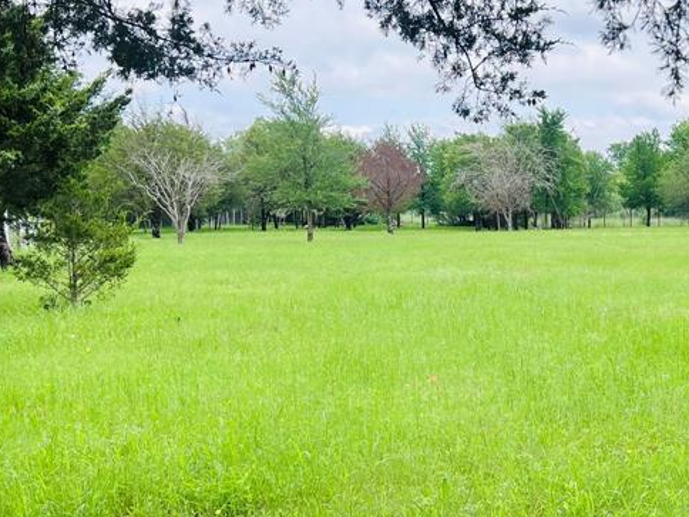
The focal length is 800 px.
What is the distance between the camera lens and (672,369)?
6.54 m

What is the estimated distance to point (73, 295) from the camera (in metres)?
11.8

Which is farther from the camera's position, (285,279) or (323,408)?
(285,279)

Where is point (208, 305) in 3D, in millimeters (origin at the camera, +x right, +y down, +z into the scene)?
(-1961, 708, 11828)

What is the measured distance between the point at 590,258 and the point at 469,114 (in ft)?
64.0

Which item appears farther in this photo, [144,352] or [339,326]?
[339,326]

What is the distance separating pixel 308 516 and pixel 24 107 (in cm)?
835

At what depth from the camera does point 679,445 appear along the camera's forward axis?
4.52 m

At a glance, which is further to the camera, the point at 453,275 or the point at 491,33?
the point at 453,275

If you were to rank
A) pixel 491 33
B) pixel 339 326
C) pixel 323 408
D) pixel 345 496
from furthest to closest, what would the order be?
1. pixel 339 326
2. pixel 323 408
3. pixel 345 496
4. pixel 491 33

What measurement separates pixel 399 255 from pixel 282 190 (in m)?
16.1

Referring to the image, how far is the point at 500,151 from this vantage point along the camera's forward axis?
48.6 metres

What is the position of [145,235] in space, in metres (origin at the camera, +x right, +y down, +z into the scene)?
(-11.15, -1.17, 46.51)

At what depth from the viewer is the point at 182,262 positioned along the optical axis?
73.6 feet

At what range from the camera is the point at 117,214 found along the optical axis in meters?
12.2

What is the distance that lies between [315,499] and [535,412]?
203cm

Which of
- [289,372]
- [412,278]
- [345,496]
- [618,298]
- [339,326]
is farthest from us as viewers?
[412,278]

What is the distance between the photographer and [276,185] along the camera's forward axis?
44.8 metres

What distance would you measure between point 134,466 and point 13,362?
351cm

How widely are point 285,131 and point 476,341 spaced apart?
31634 millimetres

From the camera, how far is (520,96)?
3.07 metres

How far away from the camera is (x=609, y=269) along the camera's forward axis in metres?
17.5

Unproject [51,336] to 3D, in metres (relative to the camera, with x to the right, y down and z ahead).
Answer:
(-3.14, 0.86, 8.82)
